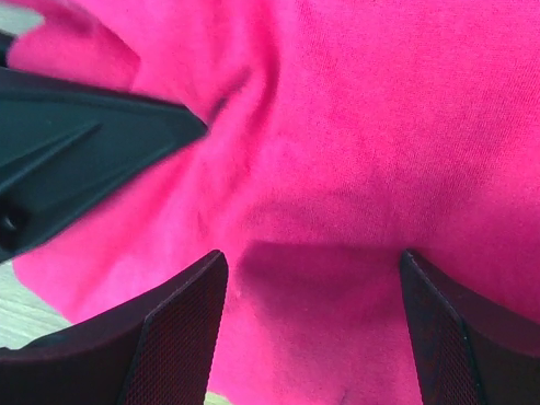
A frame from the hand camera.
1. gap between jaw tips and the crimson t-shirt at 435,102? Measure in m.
0.066 m
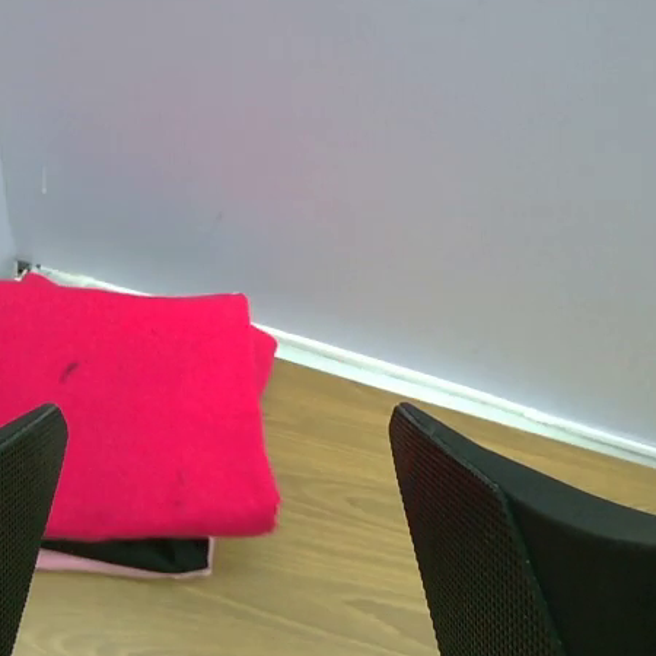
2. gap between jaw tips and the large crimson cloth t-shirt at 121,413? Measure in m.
0.289 m
